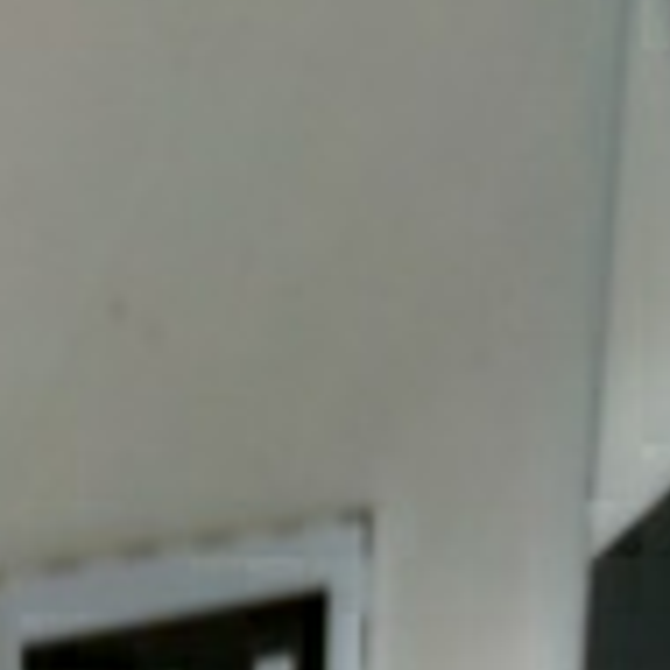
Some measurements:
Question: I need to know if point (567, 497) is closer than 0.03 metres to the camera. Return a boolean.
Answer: False

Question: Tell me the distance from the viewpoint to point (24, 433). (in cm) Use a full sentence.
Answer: The estimated depth of point (24, 433) from the camera is 5.3 centimetres.

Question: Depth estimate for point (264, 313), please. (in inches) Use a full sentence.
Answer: From the lens, point (264, 313) is about 2.6 inches away.

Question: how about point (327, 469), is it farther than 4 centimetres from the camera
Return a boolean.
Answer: True

